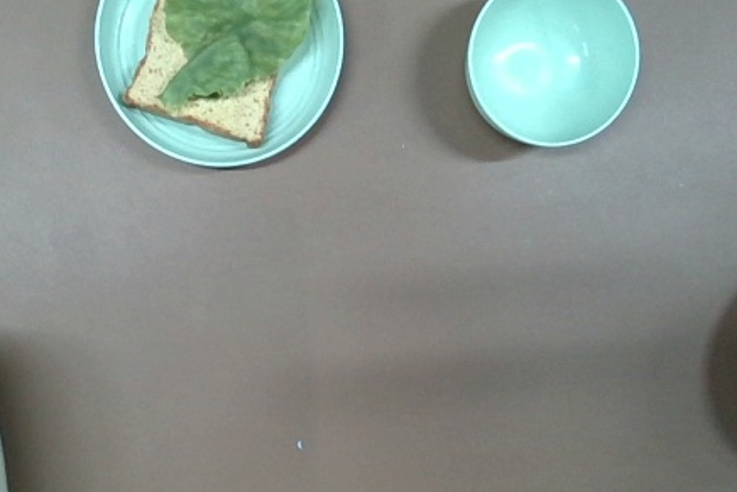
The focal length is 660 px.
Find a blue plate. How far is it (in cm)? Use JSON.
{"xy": [306, 82], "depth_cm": 53.9}
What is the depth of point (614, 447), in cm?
58.5
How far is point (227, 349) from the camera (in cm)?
56.5
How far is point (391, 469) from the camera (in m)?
0.579
